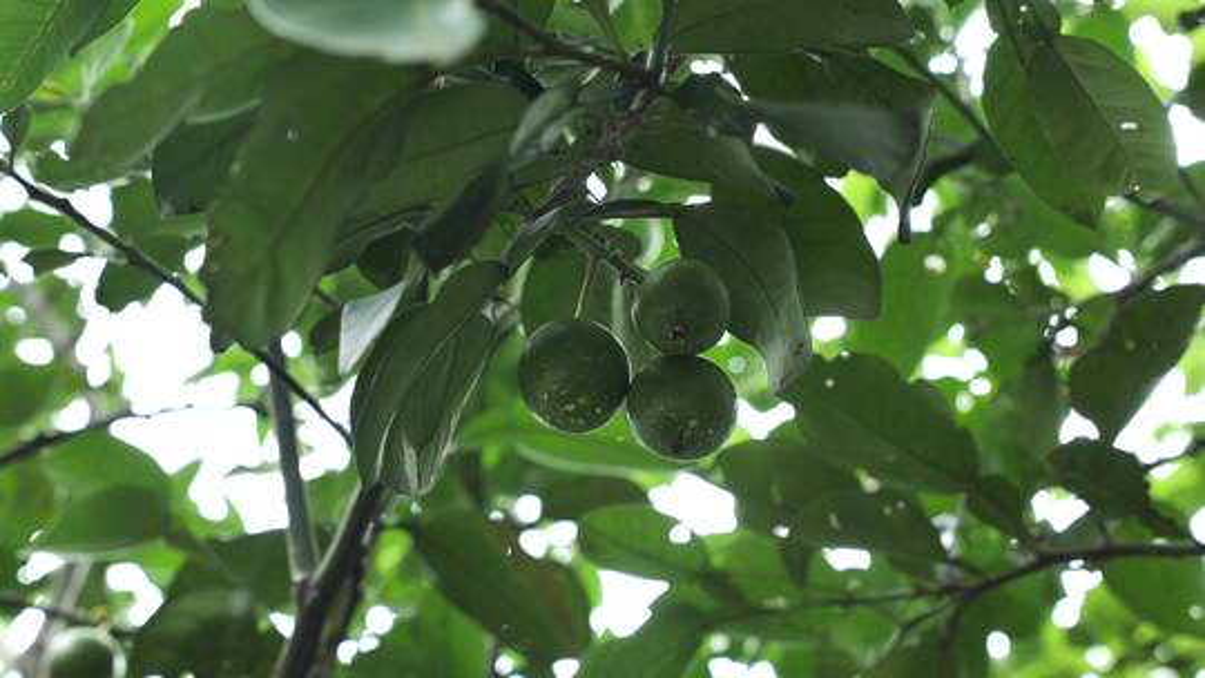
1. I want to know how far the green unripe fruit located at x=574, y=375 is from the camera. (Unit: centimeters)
92.9 cm
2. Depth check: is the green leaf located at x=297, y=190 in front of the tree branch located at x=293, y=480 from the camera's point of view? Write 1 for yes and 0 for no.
1
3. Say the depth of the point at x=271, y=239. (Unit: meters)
0.782 m
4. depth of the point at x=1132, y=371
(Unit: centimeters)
118.1 cm
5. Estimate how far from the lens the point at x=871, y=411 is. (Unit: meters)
1.186 m
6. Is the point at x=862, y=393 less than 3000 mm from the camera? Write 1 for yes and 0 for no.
1
